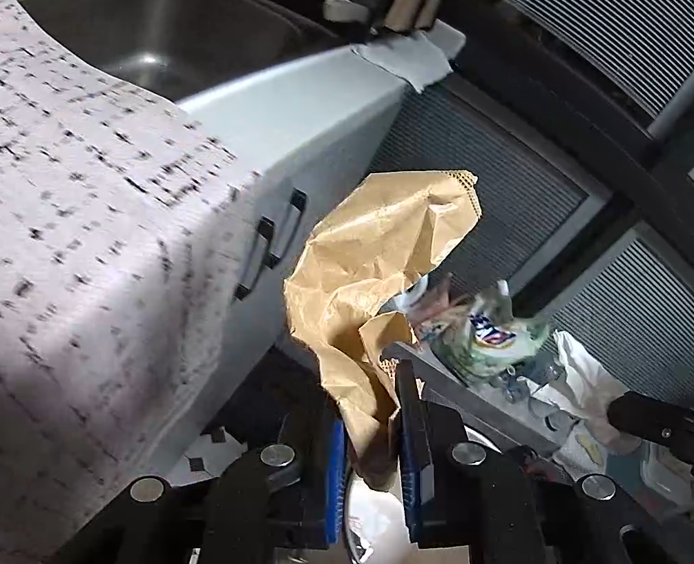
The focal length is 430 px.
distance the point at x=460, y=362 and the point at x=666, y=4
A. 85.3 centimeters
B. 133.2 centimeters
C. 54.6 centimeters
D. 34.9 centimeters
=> A.
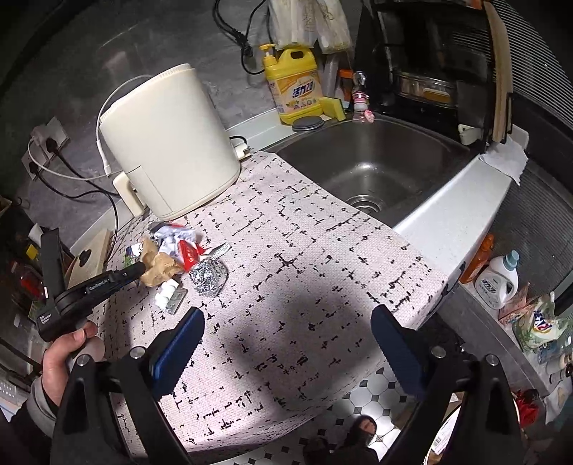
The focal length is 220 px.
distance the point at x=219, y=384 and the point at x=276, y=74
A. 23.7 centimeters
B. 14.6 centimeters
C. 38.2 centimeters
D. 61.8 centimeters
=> D.
